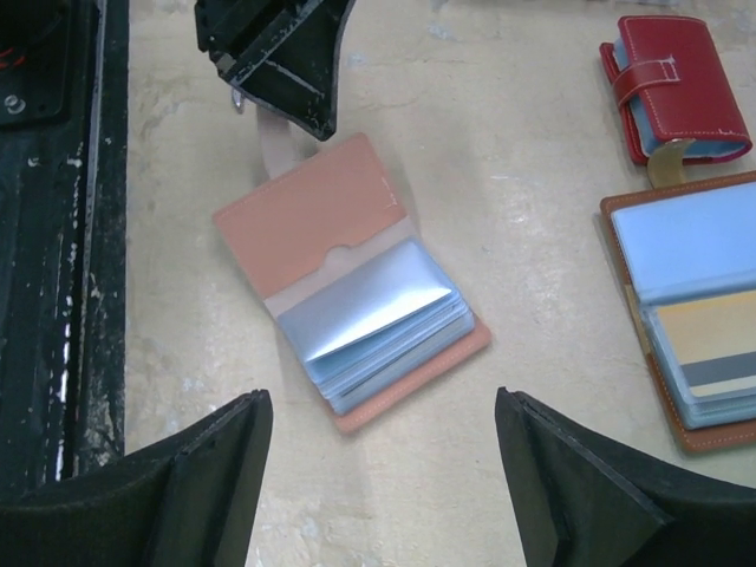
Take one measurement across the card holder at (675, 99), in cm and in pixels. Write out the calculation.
Physical span ≈ 7.1 cm
Edge pixels: (618, 106), (725, 74)
Span in the image = √((725 − 618)² + (106 − 74)²) = 112 px
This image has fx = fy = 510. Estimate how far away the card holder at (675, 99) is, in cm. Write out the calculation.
Depth = focal length × physical span / span in the image = 510 × 7.1 / 112 = 32.3 cm
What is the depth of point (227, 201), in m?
0.359
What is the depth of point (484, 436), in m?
0.291
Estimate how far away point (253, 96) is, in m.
0.279
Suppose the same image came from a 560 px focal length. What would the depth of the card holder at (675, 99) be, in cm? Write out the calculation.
Depth = focal length × physical span / span in the image = 560 × 7.1 / 112 = 35.5 cm
